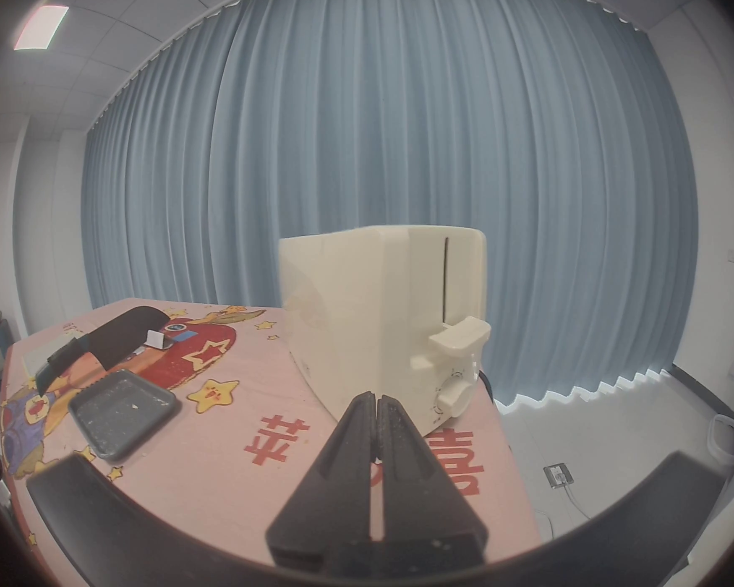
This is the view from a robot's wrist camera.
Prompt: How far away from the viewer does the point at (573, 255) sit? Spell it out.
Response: Seventy-four centimetres

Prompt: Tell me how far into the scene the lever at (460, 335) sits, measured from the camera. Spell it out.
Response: Thirteen centimetres

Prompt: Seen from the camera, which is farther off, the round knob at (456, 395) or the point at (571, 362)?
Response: The point at (571, 362)

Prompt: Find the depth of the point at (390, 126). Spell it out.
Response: Seventy-eight centimetres

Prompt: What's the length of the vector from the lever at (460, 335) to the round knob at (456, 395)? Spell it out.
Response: Four centimetres

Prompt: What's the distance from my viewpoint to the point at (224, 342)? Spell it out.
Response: Thirty-two centimetres

